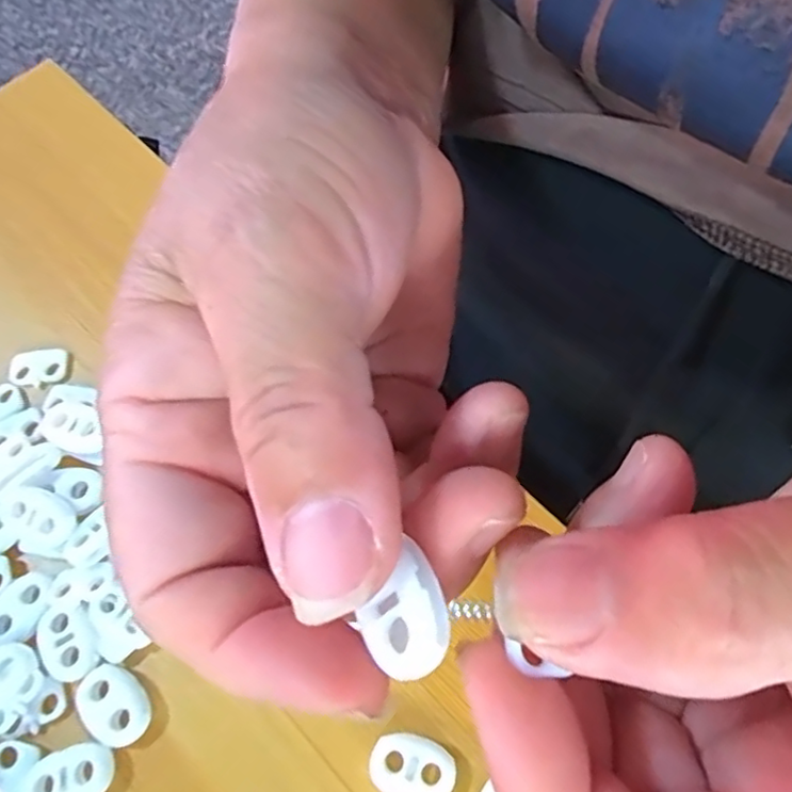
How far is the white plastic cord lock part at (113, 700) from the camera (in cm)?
17.7
